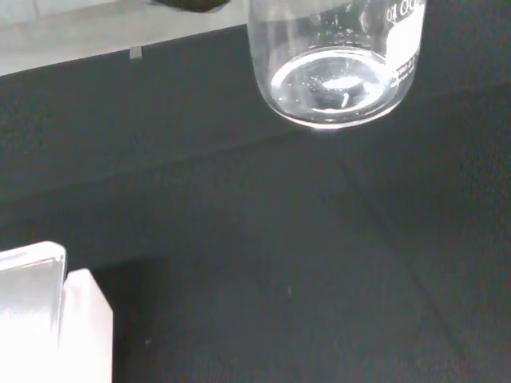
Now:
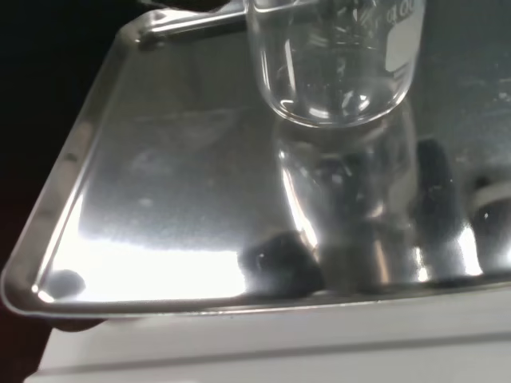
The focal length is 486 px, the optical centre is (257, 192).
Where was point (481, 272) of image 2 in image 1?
out of view
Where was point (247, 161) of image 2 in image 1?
out of view
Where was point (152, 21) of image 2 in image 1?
out of view
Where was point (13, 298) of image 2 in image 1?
out of view
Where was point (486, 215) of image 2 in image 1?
out of view
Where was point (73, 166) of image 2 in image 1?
out of view
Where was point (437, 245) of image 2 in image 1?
out of view
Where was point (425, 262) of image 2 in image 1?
out of view
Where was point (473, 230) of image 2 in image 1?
out of view
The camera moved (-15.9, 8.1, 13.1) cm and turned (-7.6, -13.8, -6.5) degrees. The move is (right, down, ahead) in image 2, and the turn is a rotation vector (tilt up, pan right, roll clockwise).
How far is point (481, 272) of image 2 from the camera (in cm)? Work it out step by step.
Match in image 1: out of view, so can't triangulate
Estimated depth ~ 11.2 cm
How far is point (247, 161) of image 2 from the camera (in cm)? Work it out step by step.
Match in image 1: out of view, so can't triangulate
Estimated depth ~ 15.5 cm
